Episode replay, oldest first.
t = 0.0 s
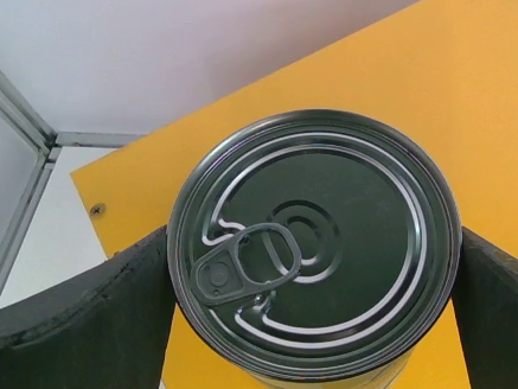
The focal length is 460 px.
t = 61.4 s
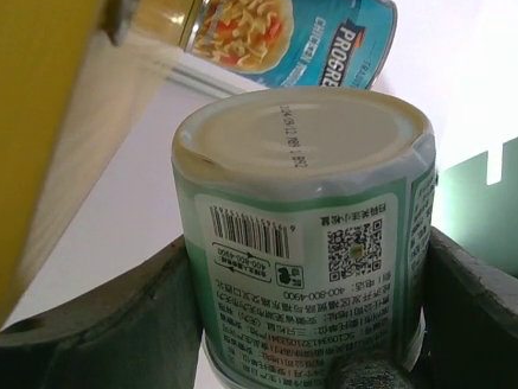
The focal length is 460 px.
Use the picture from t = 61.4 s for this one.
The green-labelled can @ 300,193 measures 0.06 m across.
